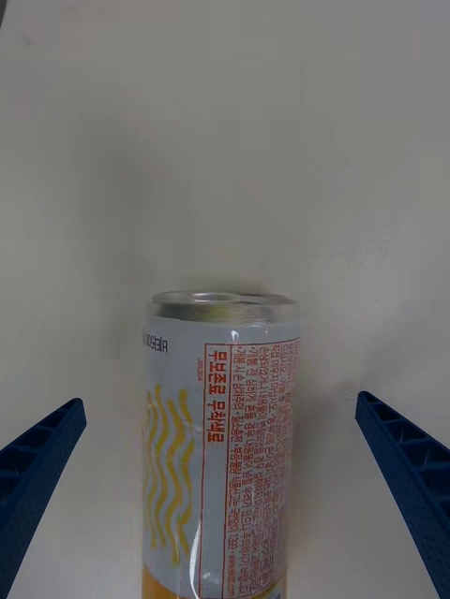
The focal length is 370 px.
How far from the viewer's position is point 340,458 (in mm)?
151

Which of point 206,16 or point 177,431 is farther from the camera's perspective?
point 206,16

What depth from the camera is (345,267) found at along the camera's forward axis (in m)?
0.14

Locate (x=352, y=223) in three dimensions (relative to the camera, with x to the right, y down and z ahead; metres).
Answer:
(0.050, -0.030, 0.141)

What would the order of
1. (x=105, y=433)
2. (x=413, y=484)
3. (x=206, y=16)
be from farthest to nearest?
(x=105, y=433), (x=206, y=16), (x=413, y=484)

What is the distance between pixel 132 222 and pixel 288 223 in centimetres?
6.3

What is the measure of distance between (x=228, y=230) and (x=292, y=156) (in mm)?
37

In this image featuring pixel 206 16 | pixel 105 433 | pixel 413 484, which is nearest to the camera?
pixel 413 484

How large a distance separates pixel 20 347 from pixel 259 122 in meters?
0.14

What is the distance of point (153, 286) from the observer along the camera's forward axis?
0.15 meters

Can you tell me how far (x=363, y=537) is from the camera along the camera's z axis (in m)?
0.15

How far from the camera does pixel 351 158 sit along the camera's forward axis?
138mm

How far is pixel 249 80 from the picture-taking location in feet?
0.46

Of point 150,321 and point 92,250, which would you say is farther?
point 92,250

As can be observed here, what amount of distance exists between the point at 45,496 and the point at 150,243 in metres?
0.10

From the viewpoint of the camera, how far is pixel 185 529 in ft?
0.35

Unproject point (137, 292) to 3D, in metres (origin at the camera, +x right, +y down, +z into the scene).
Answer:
(-0.036, -0.004, 0.153)

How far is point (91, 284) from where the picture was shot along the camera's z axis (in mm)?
155

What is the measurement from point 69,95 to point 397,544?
0.23 m

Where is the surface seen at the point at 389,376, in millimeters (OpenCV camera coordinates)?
(66, 30, 145)

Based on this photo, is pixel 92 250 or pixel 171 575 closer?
pixel 171 575

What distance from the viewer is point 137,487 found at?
16.3 centimetres

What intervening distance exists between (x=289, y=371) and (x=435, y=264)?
75 millimetres
